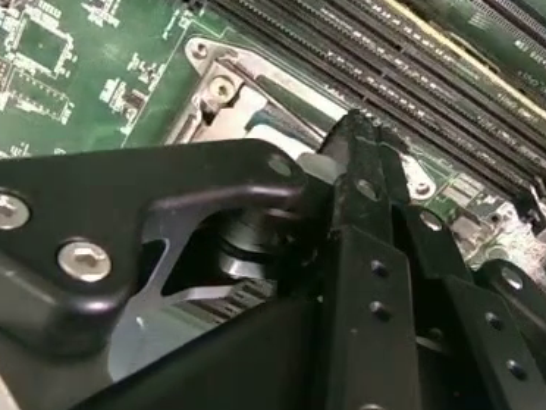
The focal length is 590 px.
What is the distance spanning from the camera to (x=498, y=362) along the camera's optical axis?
0.080 metres

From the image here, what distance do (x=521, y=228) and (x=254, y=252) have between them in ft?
0.482

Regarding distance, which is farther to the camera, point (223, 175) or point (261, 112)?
point (261, 112)

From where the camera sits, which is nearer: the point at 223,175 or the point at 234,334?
the point at 234,334

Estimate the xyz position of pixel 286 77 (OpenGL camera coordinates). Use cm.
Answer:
(0.5, 4.2, -19.2)

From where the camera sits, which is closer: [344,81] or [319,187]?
[319,187]

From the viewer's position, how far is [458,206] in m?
0.216

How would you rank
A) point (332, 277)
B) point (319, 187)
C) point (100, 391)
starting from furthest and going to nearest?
point (319, 187) > point (332, 277) > point (100, 391)

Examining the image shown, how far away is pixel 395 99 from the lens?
0.638ft

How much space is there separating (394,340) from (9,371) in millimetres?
47

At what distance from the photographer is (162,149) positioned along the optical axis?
0.099 m

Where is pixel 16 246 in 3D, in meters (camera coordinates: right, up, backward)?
(-0.030, -0.005, -0.070)

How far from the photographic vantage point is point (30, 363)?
0.070 meters

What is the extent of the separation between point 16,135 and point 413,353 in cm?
18.9

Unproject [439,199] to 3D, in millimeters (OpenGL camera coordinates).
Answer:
(63, 2, -215)

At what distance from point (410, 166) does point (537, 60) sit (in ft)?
0.182

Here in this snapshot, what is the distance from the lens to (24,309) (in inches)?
2.71

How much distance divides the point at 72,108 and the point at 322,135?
0.090 metres

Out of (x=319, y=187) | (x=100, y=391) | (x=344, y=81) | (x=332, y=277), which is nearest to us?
(x=100, y=391)

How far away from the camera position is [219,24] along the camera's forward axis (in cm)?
18.7

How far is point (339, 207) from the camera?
109 mm

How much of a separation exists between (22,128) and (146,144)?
0.046 m

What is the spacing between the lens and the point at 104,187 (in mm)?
85
